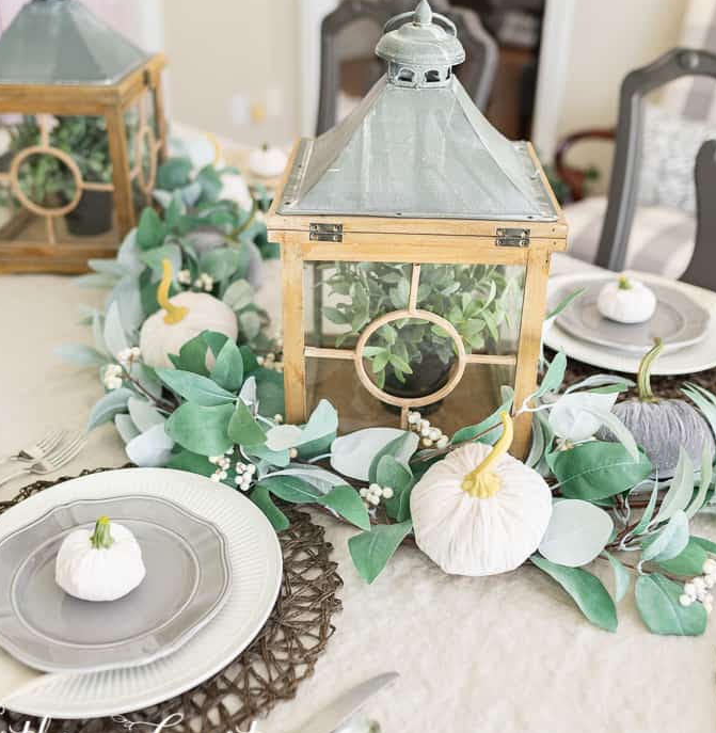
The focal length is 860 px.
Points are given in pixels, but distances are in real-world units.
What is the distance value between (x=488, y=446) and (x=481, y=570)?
0.36 ft

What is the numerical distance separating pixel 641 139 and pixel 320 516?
102 centimetres

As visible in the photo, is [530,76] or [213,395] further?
[530,76]

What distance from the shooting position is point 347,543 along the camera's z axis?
0.77m

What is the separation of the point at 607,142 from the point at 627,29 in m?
0.35

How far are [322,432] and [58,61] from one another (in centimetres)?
70

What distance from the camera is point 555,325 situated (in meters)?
1.08

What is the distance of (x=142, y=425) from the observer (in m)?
0.85

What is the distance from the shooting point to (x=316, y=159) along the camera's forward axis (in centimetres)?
80

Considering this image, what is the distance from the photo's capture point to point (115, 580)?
65cm

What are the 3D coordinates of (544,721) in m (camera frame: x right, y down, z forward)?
(0.13, 0.25, 0.62)

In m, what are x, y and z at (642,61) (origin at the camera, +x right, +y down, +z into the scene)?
(0.87, -0.94, 2.63)

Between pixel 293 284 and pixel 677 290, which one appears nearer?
pixel 293 284

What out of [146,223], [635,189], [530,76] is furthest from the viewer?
[530,76]

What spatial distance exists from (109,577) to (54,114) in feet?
2.42

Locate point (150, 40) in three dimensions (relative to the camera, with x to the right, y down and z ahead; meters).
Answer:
(-0.78, -1.23, 3.18)

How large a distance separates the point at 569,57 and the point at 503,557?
246cm

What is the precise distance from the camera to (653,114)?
7.86ft

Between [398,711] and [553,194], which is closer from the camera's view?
[398,711]

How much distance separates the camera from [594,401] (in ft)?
2.56

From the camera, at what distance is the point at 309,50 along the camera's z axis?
3.28 m

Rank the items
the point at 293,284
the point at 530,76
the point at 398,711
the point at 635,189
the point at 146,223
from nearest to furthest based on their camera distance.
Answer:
the point at 398,711, the point at 293,284, the point at 146,223, the point at 635,189, the point at 530,76

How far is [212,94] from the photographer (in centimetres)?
339
